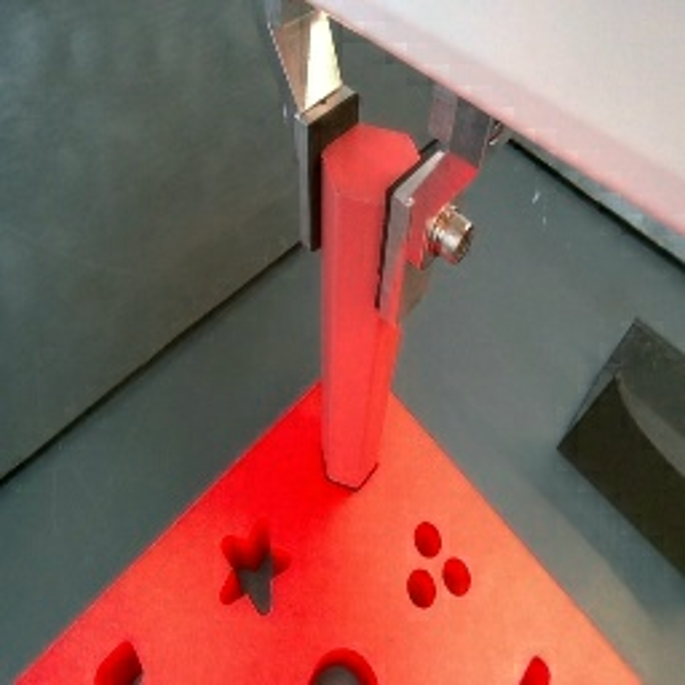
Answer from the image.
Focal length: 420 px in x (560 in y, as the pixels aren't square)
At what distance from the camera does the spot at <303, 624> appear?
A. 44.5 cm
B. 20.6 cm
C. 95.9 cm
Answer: B
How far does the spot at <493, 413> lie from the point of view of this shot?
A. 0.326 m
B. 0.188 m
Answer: A
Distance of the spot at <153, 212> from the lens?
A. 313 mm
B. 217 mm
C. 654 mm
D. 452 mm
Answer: A
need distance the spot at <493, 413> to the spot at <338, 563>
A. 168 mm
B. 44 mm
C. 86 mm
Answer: A
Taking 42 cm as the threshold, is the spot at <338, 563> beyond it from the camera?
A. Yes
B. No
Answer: B
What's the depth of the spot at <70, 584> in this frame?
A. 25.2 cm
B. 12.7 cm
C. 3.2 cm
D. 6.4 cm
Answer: A
